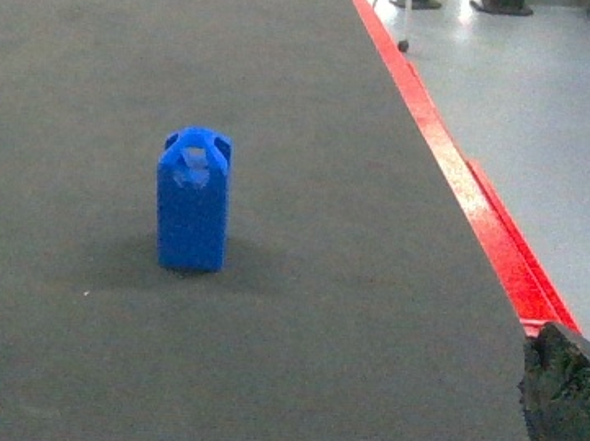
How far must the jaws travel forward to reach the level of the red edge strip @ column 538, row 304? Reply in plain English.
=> The gripper's remaining advance to be level with the red edge strip @ column 538, row 304 is 10.4 in.
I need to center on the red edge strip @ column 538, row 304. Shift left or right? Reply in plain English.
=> For alignment with the red edge strip @ column 538, row 304, the direction of travel is right.
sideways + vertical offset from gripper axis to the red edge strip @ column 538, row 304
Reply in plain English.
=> The alignment correction needed for the red edge strip @ column 538, row 304 in the gripper frame is 8.4 in to the right and 8.5 in down.
